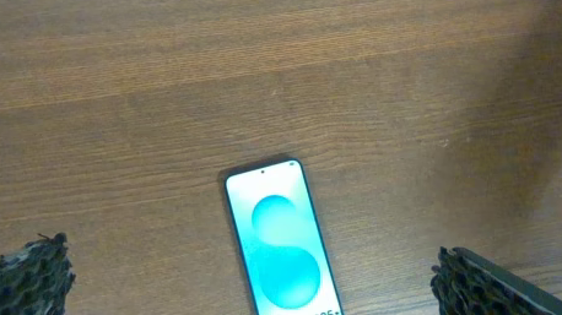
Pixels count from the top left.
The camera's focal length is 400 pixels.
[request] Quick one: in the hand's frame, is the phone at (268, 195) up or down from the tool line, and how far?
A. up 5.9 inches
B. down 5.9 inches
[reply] B. down 5.9 inches
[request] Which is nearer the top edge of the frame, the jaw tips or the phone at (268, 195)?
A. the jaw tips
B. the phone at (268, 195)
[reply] B. the phone at (268, 195)
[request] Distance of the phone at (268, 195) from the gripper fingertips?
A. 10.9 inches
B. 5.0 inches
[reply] A. 10.9 inches
